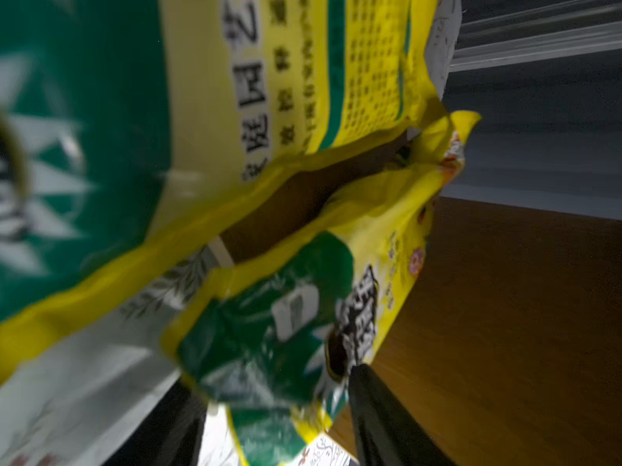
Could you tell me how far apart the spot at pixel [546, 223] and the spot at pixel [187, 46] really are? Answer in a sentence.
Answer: The Euclidean distance from the spot at pixel [546, 223] to the spot at pixel [187, 46] measures 12.8 inches.
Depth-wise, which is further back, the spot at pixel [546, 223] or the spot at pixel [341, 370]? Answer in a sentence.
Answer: Of the spot at pixel [546, 223] and the spot at pixel [341, 370], the one with the larger depth is the spot at pixel [546, 223].
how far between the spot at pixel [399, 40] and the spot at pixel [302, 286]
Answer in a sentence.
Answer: The spot at pixel [399, 40] and the spot at pixel [302, 286] are 2.8 inches apart.
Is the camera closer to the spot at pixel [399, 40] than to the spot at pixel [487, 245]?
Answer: yes
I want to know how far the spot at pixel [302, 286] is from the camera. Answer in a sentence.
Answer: From the lens, the spot at pixel [302, 286] is about 2.6 inches away.
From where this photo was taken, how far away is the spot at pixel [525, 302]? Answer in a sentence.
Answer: The z-distance from the camera to the spot at pixel [525, 302] is 8.6 inches.
